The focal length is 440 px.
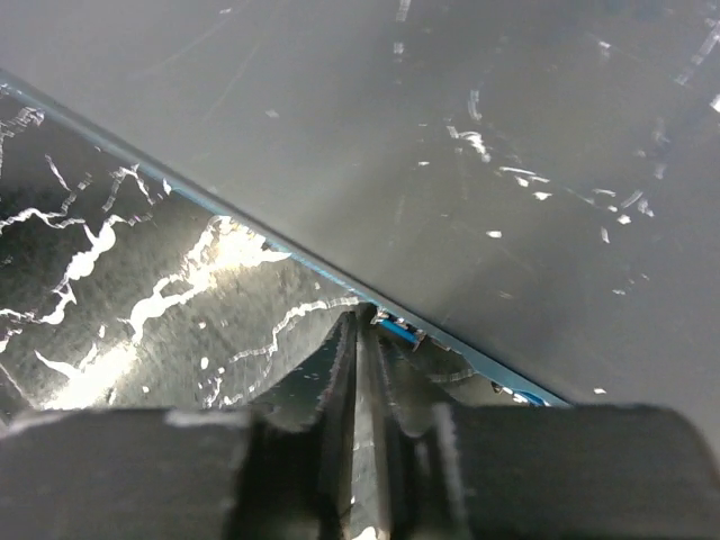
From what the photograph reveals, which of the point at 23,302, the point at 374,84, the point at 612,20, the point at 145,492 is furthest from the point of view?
the point at 23,302

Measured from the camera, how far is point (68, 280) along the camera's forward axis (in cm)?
17.9

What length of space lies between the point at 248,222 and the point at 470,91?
89 millimetres

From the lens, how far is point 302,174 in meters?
0.157

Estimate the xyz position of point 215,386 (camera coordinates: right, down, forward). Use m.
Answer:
(-0.059, 0.044, 0.174)

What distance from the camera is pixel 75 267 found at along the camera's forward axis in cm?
17.8

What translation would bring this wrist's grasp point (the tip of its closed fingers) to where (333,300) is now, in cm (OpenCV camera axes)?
(-0.9, -1.0, 1.2)

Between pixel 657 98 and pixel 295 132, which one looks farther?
pixel 295 132

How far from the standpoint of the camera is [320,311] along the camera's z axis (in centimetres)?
16.2

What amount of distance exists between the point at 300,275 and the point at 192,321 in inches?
1.91

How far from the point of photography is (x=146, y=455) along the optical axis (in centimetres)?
3.2

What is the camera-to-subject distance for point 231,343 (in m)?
0.170

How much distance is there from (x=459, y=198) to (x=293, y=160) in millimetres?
60

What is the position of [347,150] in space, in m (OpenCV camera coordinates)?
(-0.006, -0.042, 0.150)

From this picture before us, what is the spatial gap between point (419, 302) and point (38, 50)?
174 millimetres

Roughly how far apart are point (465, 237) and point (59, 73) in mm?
168

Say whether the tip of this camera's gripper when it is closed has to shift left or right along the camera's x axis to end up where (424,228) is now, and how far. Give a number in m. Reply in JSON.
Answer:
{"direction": "right", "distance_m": 0.022}

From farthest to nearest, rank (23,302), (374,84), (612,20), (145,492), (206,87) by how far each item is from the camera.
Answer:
1. (23,302)
2. (206,87)
3. (374,84)
4. (612,20)
5. (145,492)

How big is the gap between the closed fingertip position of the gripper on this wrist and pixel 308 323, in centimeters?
2.4

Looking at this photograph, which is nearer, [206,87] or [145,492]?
[145,492]

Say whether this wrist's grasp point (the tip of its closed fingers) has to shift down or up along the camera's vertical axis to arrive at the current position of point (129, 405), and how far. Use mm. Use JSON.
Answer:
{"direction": "down", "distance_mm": 35}

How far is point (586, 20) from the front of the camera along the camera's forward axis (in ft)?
0.360

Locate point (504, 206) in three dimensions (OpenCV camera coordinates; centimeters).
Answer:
(4.4, -2.1, 13.8)

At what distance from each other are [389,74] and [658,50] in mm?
71

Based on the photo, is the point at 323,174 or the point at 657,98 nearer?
the point at 657,98

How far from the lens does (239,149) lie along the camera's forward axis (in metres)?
0.161

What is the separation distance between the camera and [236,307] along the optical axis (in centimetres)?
16.8
